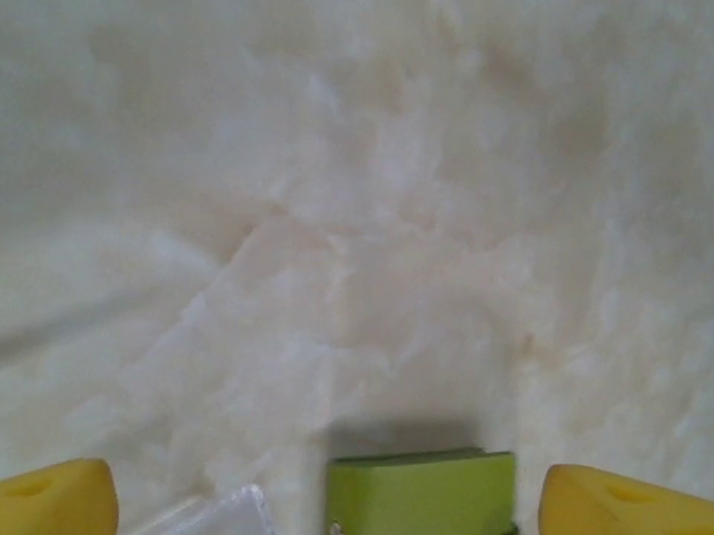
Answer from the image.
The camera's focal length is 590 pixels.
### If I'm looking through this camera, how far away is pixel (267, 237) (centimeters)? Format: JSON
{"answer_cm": 20.8}

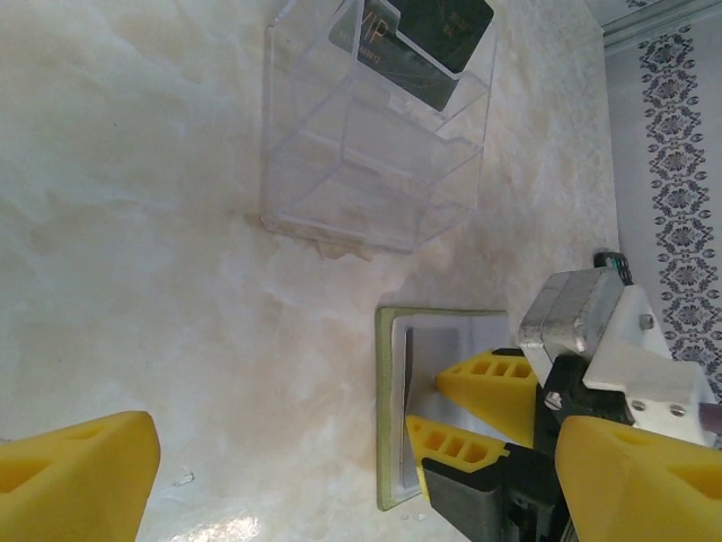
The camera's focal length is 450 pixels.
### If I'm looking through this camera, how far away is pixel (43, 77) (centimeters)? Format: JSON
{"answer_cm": 13.5}

